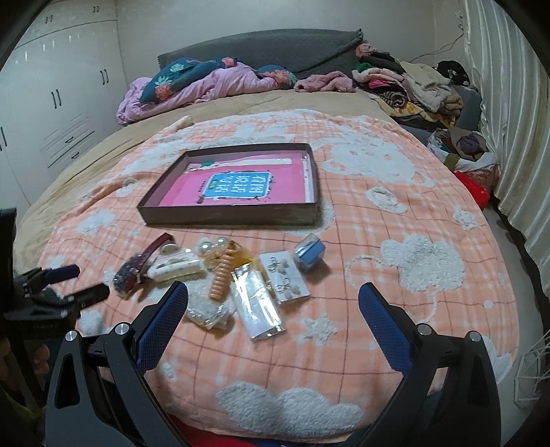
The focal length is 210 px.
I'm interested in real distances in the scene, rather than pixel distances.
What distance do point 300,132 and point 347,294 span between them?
532 mm

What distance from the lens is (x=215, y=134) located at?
65.1cm

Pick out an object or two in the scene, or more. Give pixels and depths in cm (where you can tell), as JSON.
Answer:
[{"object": "orange spiral tie", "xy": [221, 275]}, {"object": "curtain", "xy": [508, 120]}, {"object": "small blue box", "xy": [309, 254], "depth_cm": 22.8}, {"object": "blanket", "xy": [378, 241], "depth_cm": 26.8}, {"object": "white case", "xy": [175, 266], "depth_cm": 24.9}, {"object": "maroon strap", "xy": [150, 248], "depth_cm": 25.7}]

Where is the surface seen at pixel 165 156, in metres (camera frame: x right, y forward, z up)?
(-0.327, 0.558, 0.212)

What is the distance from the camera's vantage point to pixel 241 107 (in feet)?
3.168

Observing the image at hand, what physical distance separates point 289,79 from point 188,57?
3.023 ft

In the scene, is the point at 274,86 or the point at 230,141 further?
the point at 274,86

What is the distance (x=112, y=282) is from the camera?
0.837 ft

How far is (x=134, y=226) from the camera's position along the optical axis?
0.334m

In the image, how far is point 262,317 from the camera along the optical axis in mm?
200

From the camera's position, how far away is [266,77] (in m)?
1.305

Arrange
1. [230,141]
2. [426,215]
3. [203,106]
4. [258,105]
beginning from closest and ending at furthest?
[426,215]
[230,141]
[258,105]
[203,106]

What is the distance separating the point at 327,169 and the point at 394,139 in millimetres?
322

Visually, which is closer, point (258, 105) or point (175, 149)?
point (175, 149)

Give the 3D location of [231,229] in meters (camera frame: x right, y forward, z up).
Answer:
(-0.062, 0.311, -0.005)

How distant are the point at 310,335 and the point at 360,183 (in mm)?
293

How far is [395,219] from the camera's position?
0.295 metres

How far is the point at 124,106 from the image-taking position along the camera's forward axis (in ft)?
4.049
